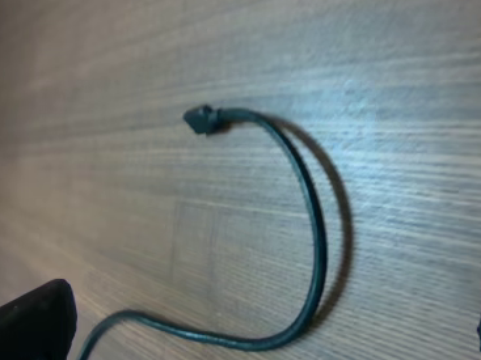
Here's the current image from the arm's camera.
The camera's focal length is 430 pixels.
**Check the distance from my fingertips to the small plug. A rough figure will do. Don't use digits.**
One hundred sixty-three millimetres.

